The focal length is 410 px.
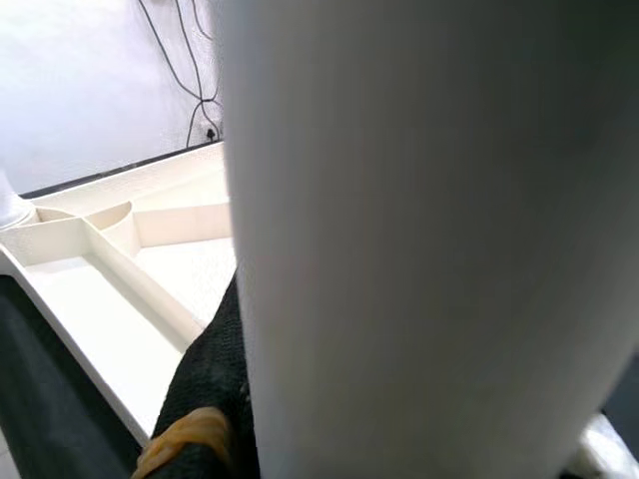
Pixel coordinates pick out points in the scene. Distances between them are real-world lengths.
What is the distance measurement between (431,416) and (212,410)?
0.112ft

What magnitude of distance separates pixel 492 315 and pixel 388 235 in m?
0.018

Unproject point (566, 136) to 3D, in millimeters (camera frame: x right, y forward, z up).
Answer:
(26, 43, 10)

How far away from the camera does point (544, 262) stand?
49mm

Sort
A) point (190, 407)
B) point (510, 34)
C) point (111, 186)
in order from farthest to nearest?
point (111, 186), point (190, 407), point (510, 34)

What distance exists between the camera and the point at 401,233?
0.049 metres

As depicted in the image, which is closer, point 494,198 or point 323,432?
point 494,198

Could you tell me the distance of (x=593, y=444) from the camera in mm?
65

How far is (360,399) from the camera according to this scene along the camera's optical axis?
63mm

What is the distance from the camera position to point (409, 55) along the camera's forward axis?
0.041 m

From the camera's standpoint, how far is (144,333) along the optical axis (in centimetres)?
19.7

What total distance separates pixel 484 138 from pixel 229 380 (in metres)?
0.052

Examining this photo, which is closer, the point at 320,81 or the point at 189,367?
the point at 320,81

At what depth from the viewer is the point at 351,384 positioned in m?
0.062

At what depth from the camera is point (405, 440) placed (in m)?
0.066

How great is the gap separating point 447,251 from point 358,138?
17 millimetres

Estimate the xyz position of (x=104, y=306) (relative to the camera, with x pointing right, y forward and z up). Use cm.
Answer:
(-11.5, 21.4, -3.8)

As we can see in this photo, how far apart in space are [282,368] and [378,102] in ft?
0.141

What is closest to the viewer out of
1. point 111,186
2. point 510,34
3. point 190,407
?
point 510,34

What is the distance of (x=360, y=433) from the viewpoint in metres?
0.066

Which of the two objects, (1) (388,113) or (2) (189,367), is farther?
(2) (189,367)

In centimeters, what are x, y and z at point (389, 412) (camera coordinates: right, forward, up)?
(1.1, 6.3, -2.8)

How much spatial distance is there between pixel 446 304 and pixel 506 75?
2.8 centimetres
